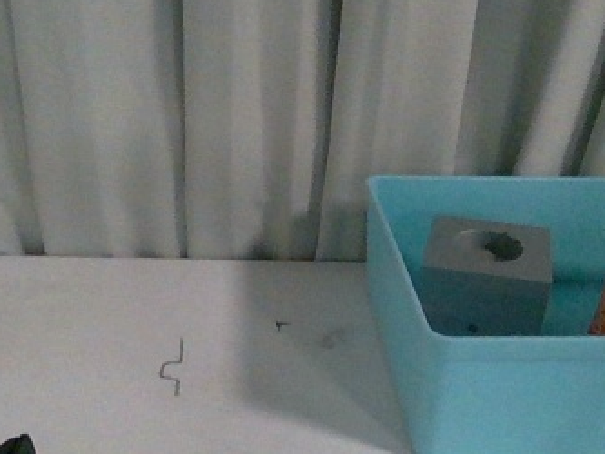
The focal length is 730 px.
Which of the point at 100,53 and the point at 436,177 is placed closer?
the point at 100,53

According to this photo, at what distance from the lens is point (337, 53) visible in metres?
0.591

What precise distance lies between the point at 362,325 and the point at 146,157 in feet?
0.756

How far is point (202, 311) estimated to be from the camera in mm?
598

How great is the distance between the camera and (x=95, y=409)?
48.4 centimetres

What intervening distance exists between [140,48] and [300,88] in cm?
13.0

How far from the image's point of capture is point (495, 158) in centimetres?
65.7

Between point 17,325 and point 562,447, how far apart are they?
41.1cm

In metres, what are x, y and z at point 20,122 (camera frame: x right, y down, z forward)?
(-0.236, -0.087, 0.601)

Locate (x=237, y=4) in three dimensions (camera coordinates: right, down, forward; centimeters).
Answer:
(-4.9, -16.3, 54.9)

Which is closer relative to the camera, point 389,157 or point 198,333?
point 198,333

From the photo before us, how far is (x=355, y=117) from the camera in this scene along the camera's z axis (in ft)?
1.981

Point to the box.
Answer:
(580,380)

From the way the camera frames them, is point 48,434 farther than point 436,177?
No

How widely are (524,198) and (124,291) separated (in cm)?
35.0

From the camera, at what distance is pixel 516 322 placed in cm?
51.7

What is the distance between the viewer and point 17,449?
3.53 inches

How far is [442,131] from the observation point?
62.4cm
